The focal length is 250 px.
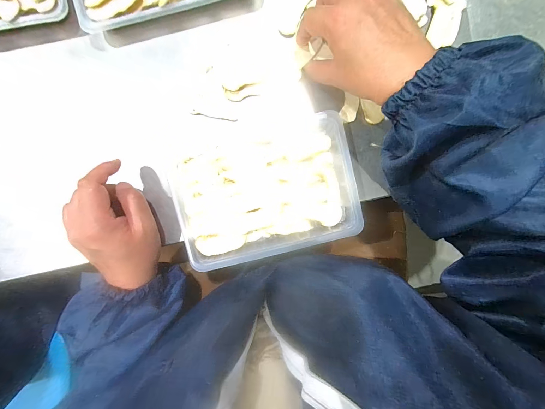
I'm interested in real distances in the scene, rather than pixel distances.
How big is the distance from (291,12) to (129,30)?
0.637 feet

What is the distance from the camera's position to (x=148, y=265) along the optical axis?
0.284 m

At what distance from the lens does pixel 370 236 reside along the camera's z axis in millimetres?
402

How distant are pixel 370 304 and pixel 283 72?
270mm

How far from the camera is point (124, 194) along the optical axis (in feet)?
0.879

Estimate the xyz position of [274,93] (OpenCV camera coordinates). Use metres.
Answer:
(0.002, -0.136, 0.306)

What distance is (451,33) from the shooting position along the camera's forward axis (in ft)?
0.992

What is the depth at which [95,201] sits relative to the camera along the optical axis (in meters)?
0.242

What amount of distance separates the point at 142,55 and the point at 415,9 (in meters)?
0.333

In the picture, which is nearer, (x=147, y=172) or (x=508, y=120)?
(x=508, y=120)

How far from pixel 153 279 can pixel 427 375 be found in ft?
0.898

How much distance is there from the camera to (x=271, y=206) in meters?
0.299

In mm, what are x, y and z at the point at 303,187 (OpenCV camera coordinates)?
(38, -21, 304)

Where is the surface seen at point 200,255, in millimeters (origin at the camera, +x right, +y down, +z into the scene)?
(-86, 60, 297)

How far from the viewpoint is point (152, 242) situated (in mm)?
280

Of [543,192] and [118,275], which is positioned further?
[118,275]

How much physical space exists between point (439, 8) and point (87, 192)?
1.452ft

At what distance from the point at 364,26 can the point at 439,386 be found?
0.264m

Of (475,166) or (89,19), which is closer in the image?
(475,166)

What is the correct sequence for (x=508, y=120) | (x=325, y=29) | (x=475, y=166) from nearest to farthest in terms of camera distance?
(x=508, y=120) → (x=475, y=166) → (x=325, y=29)

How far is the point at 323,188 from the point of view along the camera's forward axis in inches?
12.04

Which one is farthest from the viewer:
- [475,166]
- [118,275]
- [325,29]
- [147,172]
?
[147,172]

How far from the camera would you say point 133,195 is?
270 millimetres
